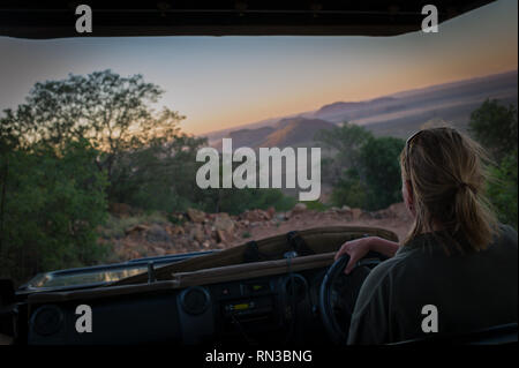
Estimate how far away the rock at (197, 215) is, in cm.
559.0
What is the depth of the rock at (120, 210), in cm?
529.7
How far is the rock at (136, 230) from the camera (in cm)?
534.4
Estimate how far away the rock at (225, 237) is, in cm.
568.4
